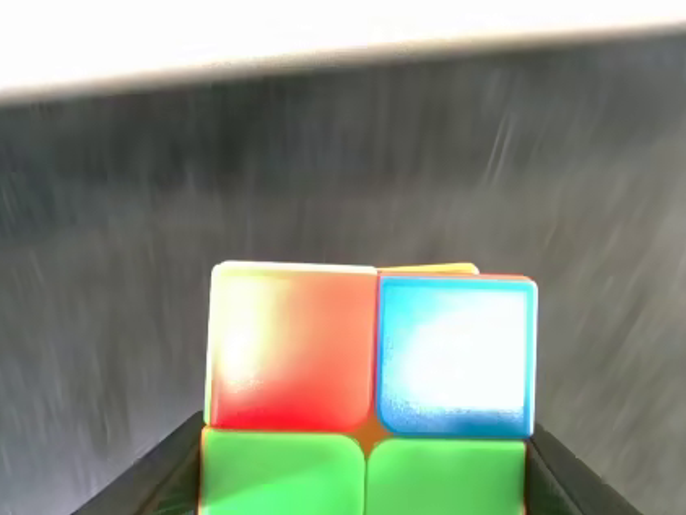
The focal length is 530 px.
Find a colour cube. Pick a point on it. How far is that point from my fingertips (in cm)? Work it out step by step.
Where the fingertips would meet: pixel (366, 425), depth ≈ 9.9 cm
Colour cube: pixel (369, 377), depth ≈ 8.4 cm
Ahead = object depth − fingertip depth = 8.4 − 9.9 = -1.5 cm
Right of the fingertips ≈ 0.1 cm
Down from the fingertips ≈ -1.2 cm
Total distance = √(ahead² + right² + down²) = √((-1.5)² + 0.1² + (-1.2)²) = 1.9 cm
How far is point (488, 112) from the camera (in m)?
0.254
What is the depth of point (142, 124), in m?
0.230
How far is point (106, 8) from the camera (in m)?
0.140
